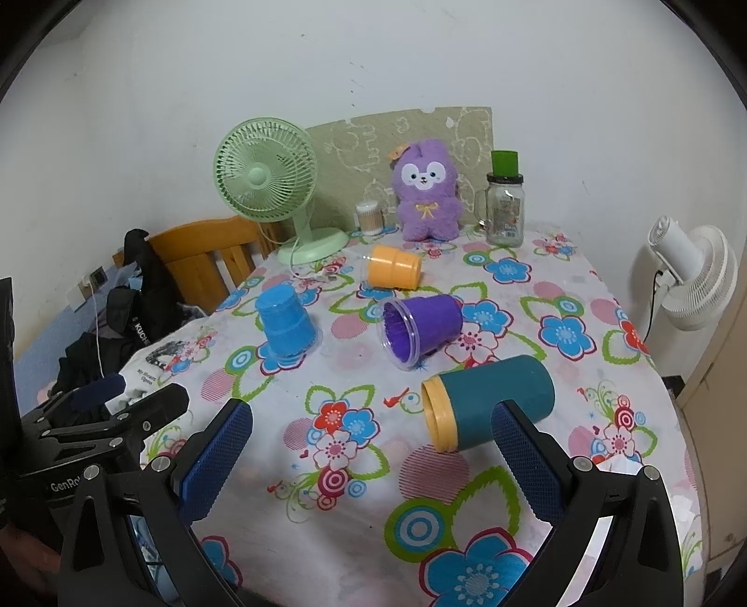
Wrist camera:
Which direction, as seen by the camera, would carry the blue cup at pixel 289,327 toward the purple cup at pixel 416,325 rather than away from it: right or left?
Options: right | left
Answer:
right
If the image's left-right axis were kept as is, which side of the blue cup at pixel 289,327 would the purple cup at pixel 416,325 be on: right or left?
Options: right | left
Answer:
right
To give the orange cup at pixel 392,268 more sideways clearance from the green desk fan at pixel 265,167, which way should the orange cup at pixel 392,268 be slid in the image, left or right?
Options: right | left
Answer:
right
Which way would you flick the green desk fan at pixel 265,167, right or left from the camera's view, to shrink its gap to the orange cup at pixel 392,268?
Options: right | left
Answer:
right
If the photo were flipped upside down, which of the green desk fan at pixel 265,167 or the purple cup at pixel 416,325 would end up nearer the bottom edge?
Options: the purple cup | the green desk fan
Answer:
the green desk fan
